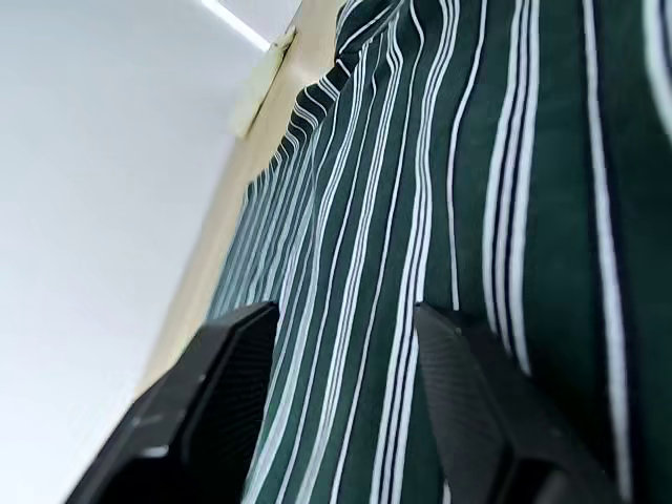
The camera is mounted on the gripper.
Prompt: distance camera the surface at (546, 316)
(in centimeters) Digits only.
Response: 8.6

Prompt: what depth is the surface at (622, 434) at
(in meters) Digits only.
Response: 0.066

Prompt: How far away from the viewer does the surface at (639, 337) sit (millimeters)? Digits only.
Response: 70

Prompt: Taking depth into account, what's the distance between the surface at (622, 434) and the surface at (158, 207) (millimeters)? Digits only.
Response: 698

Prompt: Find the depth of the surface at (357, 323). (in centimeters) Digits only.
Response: 14.4

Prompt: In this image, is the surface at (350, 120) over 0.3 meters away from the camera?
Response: nope

